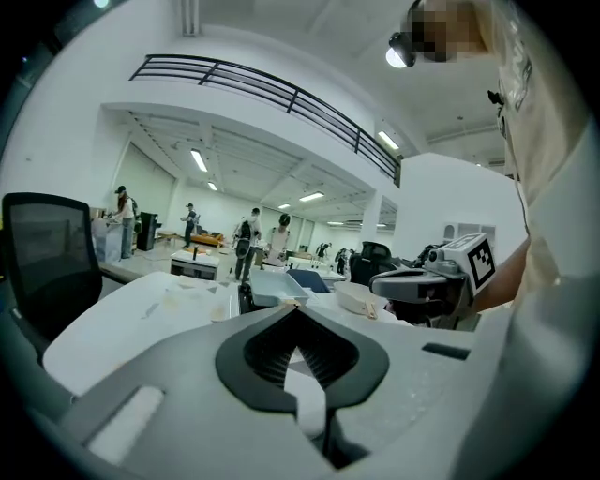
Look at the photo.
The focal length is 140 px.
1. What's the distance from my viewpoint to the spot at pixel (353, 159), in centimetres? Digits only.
227.2
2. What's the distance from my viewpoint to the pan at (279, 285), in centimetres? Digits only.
49.7
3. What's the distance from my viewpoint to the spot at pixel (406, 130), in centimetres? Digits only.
308.7
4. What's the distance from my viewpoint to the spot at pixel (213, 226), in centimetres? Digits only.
483.1
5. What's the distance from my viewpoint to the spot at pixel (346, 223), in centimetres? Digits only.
502.8
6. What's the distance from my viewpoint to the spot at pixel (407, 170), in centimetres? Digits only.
288.6
